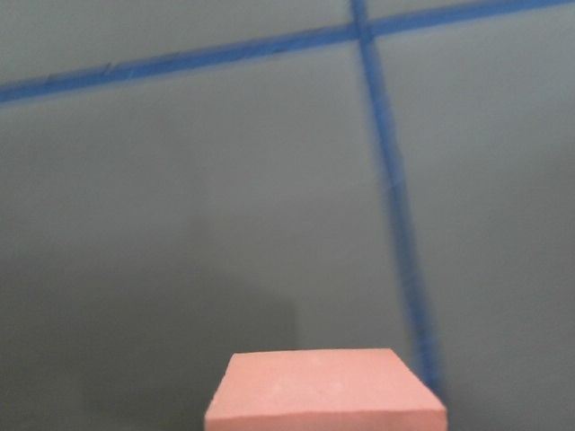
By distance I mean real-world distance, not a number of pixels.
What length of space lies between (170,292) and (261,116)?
102mm

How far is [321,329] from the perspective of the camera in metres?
0.21

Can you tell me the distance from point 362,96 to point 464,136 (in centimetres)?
5.9

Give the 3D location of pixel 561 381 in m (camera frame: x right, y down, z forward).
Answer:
(0.141, 0.084, 0.215)

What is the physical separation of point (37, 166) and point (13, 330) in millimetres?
82

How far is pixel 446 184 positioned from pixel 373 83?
67mm

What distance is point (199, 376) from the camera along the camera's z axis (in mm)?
205

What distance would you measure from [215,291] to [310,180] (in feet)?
0.25

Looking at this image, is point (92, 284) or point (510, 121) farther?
point (510, 121)

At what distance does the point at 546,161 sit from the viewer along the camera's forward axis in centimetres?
22.6

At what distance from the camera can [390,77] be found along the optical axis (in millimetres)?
226

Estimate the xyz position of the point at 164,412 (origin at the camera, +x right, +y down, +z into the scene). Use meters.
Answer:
(-0.060, 0.095, 0.203)

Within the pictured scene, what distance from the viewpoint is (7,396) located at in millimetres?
200

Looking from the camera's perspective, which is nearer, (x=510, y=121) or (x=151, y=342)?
(x=151, y=342)

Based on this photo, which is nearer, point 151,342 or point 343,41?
point 151,342

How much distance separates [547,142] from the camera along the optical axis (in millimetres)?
227

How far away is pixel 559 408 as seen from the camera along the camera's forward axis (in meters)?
0.21

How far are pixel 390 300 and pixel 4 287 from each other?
19.2cm

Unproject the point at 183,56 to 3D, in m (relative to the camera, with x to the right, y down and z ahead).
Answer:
(-0.055, -0.086, 0.221)

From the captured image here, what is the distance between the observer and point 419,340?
213mm

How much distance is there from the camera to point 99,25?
22.0cm
